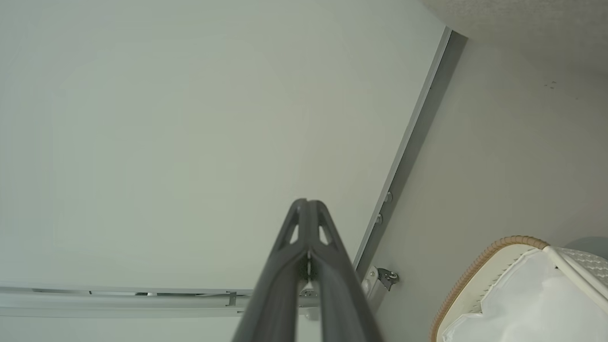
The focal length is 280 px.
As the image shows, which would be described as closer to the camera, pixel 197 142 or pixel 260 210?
pixel 197 142

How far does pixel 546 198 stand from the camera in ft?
1.503

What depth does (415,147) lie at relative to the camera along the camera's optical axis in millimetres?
819

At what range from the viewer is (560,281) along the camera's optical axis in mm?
374

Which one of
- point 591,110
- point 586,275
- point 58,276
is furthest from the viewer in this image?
point 58,276

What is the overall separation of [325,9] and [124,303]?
0.937 meters

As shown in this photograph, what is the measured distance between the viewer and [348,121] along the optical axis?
0.706 metres

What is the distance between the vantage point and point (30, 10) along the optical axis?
50.4 cm

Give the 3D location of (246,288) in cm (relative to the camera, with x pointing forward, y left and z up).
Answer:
(94.0, 19.5, -40.1)

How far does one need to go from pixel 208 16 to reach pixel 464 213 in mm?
676

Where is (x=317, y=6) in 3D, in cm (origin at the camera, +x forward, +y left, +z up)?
(57.9, -2.8, 33.2)

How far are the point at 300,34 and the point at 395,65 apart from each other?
8.95 inches

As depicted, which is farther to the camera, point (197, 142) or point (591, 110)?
point (197, 142)

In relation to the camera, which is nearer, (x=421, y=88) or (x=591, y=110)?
(x=591, y=110)

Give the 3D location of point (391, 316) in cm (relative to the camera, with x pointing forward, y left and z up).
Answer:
(83.5, -26.4, -44.1)

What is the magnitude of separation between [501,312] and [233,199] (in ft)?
2.046

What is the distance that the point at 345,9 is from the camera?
0.589 meters

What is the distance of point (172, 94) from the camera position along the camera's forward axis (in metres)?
0.621

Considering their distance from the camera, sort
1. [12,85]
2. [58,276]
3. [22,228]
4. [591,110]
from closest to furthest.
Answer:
[591,110] < [12,85] < [22,228] < [58,276]

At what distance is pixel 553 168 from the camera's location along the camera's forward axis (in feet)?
1.492

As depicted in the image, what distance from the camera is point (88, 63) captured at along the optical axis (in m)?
0.564

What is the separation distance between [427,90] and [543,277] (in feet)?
1.517

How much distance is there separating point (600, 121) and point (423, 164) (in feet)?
1.308
